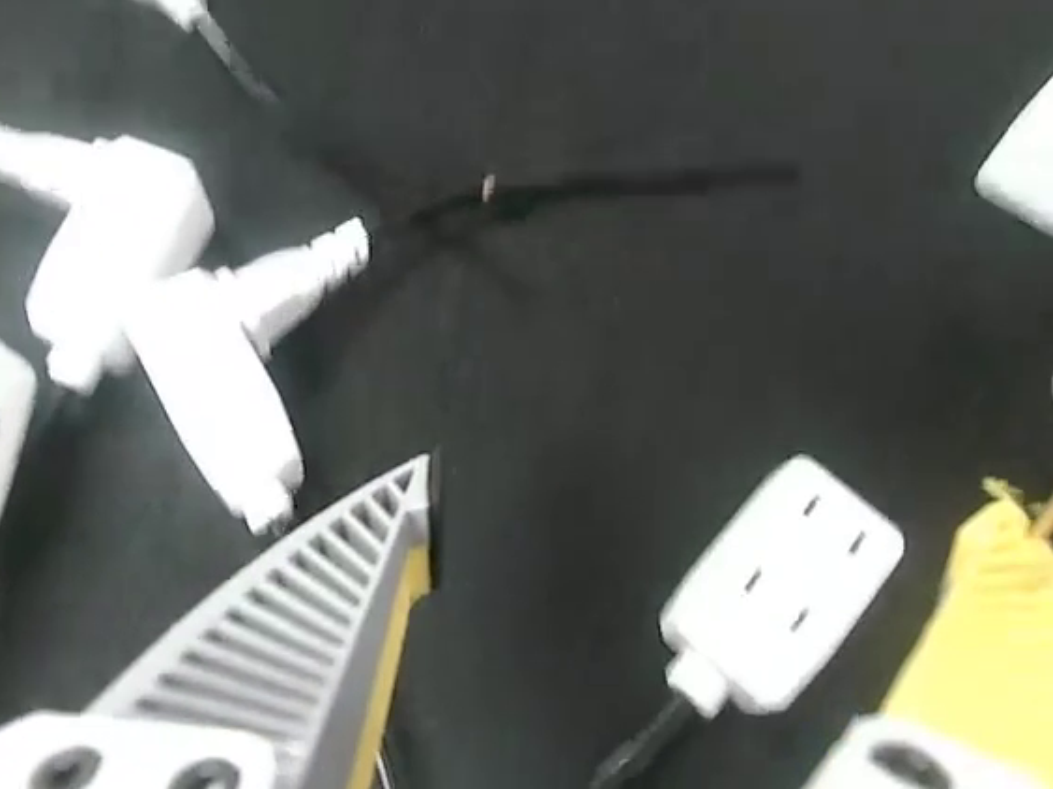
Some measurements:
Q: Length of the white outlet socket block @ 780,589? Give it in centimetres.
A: 6.1 centimetres
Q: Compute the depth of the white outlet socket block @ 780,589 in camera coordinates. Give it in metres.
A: 0.176 metres
